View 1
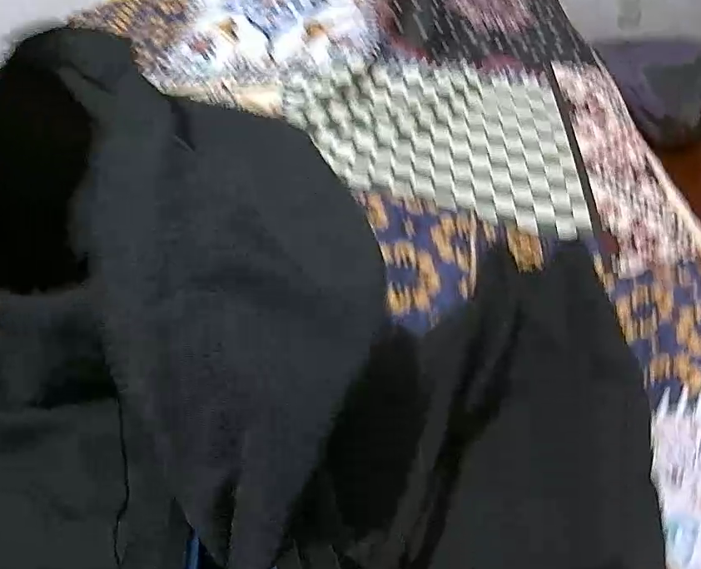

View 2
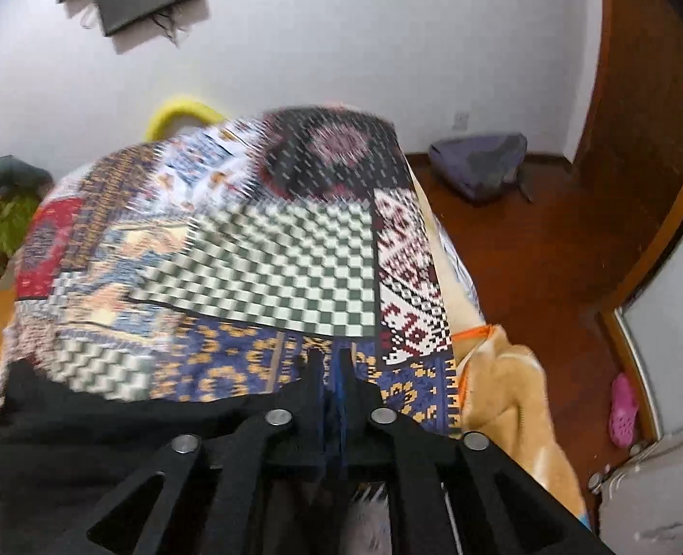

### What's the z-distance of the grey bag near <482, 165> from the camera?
Roughly 106.6cm

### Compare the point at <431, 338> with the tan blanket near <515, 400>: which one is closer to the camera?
The tan blanket near <515, 400>

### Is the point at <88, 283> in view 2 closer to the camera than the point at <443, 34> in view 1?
Yes

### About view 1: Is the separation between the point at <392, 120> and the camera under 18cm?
No

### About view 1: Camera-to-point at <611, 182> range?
Roughly 36.0cm

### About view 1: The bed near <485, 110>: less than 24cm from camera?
No

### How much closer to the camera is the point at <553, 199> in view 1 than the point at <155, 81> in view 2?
48.6cm

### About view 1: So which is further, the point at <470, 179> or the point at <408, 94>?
The point at <408, 94>

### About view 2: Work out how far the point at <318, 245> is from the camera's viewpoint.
Roughly 38.2cm

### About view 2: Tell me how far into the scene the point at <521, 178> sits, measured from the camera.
Roughly 129.6cm

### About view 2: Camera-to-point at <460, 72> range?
Roughly 102.5cm

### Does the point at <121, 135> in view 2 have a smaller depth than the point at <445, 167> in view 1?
No

